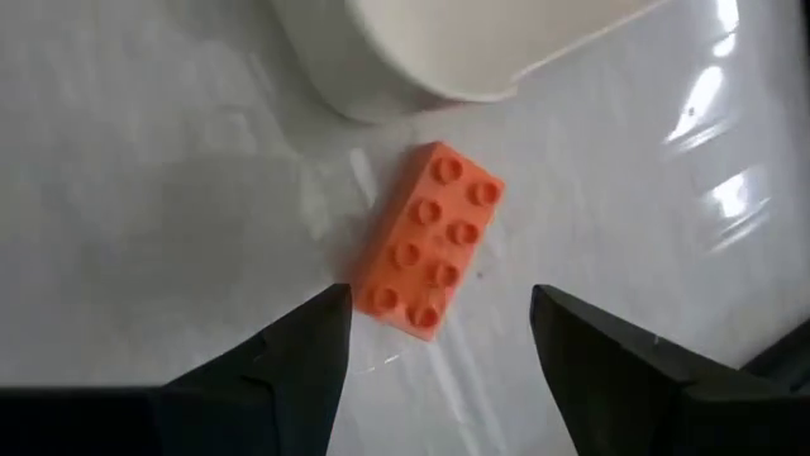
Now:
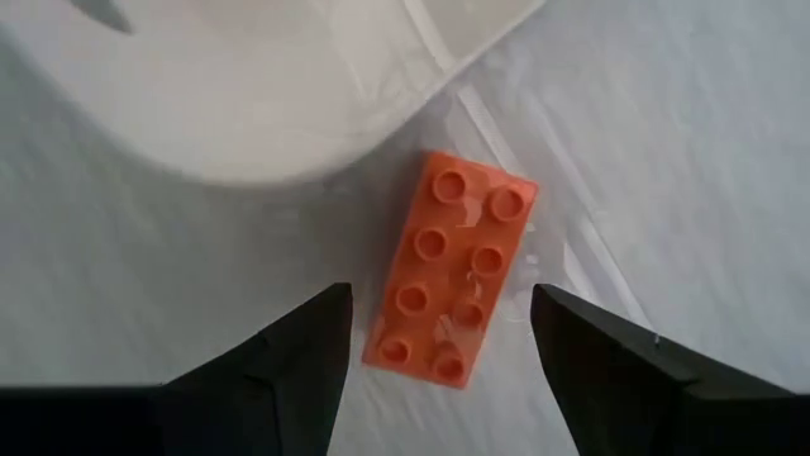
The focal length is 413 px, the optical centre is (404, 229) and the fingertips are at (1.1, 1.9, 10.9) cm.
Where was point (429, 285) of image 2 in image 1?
[423, 244]
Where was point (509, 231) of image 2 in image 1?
[485, 213]
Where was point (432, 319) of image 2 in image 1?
[420, 273]
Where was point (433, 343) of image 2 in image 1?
[417, 295]
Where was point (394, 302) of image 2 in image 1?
[393, 255]
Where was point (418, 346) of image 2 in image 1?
[405, 296]
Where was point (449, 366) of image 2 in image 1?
[426, 317]
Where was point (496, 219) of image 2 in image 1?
[478, 203]
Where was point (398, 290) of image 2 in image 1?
[398, 246]
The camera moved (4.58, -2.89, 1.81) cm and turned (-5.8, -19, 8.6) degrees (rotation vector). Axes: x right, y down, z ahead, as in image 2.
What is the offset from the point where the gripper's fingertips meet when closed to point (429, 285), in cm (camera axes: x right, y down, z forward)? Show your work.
In image 1: (423, 244)
Lens distortion: small
With the camera's turn undone = (423, 244) rotated by (5.8, 19, -8.6) degrees = (567, 187)
Parallax in x = 567 - 429 = 138 px
Pixels from centre = 567 - 404 = 163 px
Depth = (focal length · move right - pixels from centre · move ahead) / parallax = (413 · 4.58 - 163 · 1.81) / 138 = (1891.54 - 295.03) / 138 = 1596.51 / 138 = 11.6 cm
Right of the camera = (x - centre x) · depth / focal length = (429 - 404) · 11.6 / 413 = 0.7 cm
Down from the camera = (y - centre y) · depth / focal length = (285 - 229) · 11.6 / 413 = 1.6 cm
From the fingertips = (right, down, depth) - fingertips = (0.7, 1.6, 11.6) - (1.1, 1.9, 10.9) = (-0.4, -0.3, 0.7) cm
Between the fingers? maybe
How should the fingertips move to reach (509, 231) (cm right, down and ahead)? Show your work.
In image 1: (485, 213)
Lens distortion: small
With the camera's turn undone = (485, 213) rotated by (5.8, 19, -8.6) degrees = (637, 140)
Parallax in x = 637 - 509 = 128 px
Pixels from centre = 637 - 404 = 233 px
Depth = (focal length · move right - pixels from centre · move ahead) / parallax = (413 · 4.58 - 233 · 1.81) / 128 = (1891.54 - 421.73) / 128 = 1469.81 / 128 = 11.5 cm
Right of the camera = (x - centre x) · depth / focal length = (509 - 404) · 11.5 / 413 = 2.9 cm
Down from the camera = (y - centre y) · depth / focal length = (231 - 229) · 11.5 / 413 = 0.1 cm
From the fingertips = (right, down, depth) - fingertips = (2.9, 0.1, 11.5) - (1.1, 1.9, 10.9) = (1.8, -1.8, 0.6) cm
Between the fingers? maybe
